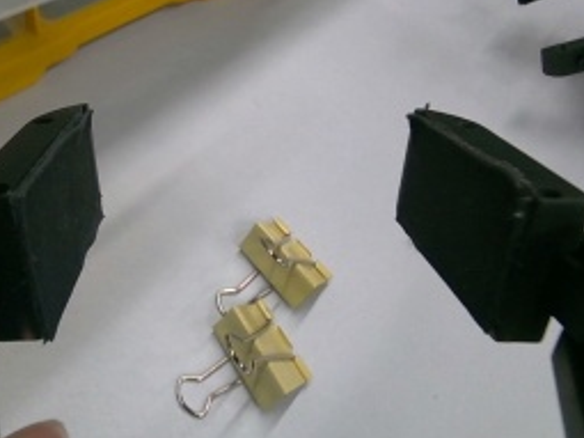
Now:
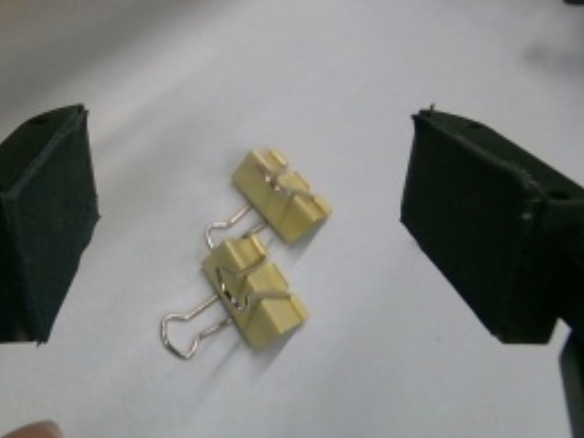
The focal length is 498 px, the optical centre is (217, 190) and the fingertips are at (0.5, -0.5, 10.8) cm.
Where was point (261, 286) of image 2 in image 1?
[268, 349]
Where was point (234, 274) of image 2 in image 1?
[242, 339]
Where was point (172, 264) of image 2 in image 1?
[187, 328]
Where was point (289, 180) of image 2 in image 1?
[292, 247]
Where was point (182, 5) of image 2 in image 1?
[193, 86]
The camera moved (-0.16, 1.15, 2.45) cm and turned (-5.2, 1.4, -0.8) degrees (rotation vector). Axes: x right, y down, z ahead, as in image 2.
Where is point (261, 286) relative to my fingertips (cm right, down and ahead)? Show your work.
Match in image 1: (268, 349)
Lens distortion: small
Corrected for the turn = (268, 349) rotated by (5.2, -1.4, 0.8) degrees = (253, 301)
Shift in y = 301 - 286 = 15 px
Pixels from centre = 301 - 190 = 111 px
Depth = (focal length · move down - pixels from centre · move ahead) / shift = (498 · 1.15 - 111 · 2.45) / 15 = (572.7 - 271.95) / 15 = 300.75 / 15 = 20.1 cm
Right of the camera = (x - centre x) · depth / focal length = (261 - 217) · 20.1 / 498 = 1.8 cm
Down from the camera = (y - centre y) · depth / focal length = (286 - 190) · 20.1 / 498 = 3.9 cm
From the fingertips = (right, down, depth) - fingertips = (1.8, 3.9, 20.1) - (0.5, -0.5, 10.8) = (1.3, 4.4, 9.3) cm
Would the fingertips close on that exact spot? no
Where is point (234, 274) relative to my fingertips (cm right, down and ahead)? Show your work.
Match in image 1: (242, 339)
Lens distortion: small
Corrected for the turn = (242, 339) rotated by (5.2, -1.4, 0.8) degrees = (228, 291)
Shift in y = 291 - 274 = 17 px
Pixels from centre = 291 - 190 = 101 px
Depth = (focal length · move down - pixels from centre · move ahead) / shift = (498 · 1.15 - 101 · 2.45) / 17 = (572.7 - 247.45) / 17 = 325.25 / 17 = 19.1 cm
Right of the camera = (x - centre x) · depth / focal length = (234 - 217) · 19.1 / 498 = 0.7 cm
Down from the camera = (y - centre y) · depth / focal length = (274 - 190) · 19.1 / 498 = 3.2 cm
From the fingertips = (right, down, depth) - fingertips = (0.7, 3.2, 19.1) - (0.5, -0.5, 10.8) = (0.2, 3.7, 8.3) cm
Would the fingertips close on that exact spot? no
